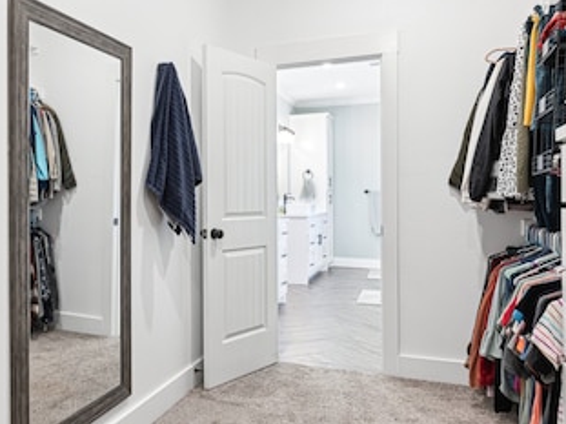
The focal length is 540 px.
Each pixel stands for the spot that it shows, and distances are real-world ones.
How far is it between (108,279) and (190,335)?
94 centimetres

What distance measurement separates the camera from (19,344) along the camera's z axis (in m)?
1.66

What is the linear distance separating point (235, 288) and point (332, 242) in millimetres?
5434

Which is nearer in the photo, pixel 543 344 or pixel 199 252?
pixel 543 344

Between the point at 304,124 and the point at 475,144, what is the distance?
16.9 ft

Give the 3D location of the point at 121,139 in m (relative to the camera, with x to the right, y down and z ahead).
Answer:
(-0.74, -0.33, 2.32)

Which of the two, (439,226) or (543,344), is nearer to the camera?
(543,344)

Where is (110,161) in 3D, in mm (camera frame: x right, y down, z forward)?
(-767, -225, 2263)

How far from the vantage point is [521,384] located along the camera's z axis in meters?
2.50

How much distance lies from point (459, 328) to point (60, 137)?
8.41ft

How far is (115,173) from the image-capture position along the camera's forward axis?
90.7 inches

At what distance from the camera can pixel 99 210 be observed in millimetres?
2214

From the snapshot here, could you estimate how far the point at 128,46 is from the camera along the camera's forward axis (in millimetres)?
2360

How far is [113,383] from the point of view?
2251 millimetres

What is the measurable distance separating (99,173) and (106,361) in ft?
2.65

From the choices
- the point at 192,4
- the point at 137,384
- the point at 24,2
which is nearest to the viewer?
the point at 24,2

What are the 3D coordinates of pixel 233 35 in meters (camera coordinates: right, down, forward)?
(-0.36, -1.25, 3.75)

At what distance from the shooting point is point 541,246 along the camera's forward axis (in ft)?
9.09

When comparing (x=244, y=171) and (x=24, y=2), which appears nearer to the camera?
(x=24, y=2)

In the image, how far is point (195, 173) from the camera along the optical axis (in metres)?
2.81

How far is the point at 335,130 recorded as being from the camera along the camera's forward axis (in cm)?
870

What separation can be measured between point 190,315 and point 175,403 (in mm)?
492

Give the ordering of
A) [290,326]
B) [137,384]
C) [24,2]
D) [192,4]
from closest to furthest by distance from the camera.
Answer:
1. [24,2]
2. [137,384]
3. [192,4]
4. [290,326]
